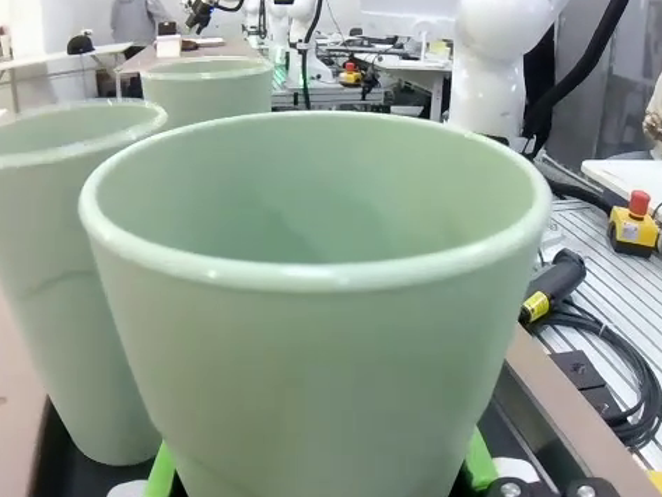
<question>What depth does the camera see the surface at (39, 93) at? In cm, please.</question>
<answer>roughly 313.8 cm</answer>
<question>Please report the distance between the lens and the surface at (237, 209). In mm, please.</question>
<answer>roughly 114 mm</answer>
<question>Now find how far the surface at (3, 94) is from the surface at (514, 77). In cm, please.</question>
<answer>roughly 369.0 cm</answer>
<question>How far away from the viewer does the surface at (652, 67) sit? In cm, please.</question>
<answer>roughly 269.4 cm</answer>
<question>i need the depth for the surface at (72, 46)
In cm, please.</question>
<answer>roughly 261.6 cm</answer>
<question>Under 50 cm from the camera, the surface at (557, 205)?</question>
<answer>no</answer>
